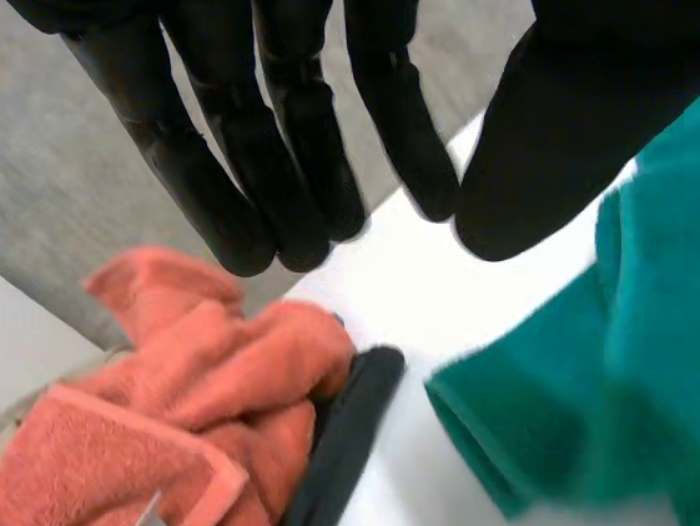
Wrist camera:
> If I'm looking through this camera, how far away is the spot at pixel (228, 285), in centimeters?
47.6 centimeters
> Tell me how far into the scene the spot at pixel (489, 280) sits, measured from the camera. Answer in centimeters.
37.3 centimeters
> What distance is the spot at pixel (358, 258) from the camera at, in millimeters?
589 millimeters
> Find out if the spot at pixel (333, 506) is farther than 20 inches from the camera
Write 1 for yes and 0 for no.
0
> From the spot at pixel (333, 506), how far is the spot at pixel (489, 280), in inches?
7.7 inches
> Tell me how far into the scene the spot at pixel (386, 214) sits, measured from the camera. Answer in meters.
0.634 meters
